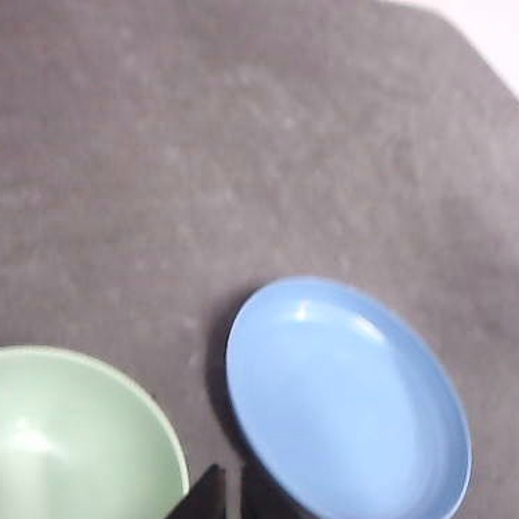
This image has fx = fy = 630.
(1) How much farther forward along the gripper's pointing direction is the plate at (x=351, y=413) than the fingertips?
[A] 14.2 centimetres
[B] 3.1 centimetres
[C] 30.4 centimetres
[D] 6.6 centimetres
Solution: C
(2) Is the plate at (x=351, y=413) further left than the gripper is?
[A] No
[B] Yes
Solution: A
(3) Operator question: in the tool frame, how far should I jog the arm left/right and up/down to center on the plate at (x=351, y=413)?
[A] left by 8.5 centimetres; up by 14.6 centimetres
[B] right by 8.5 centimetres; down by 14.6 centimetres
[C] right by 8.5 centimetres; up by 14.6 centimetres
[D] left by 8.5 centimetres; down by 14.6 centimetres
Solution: B
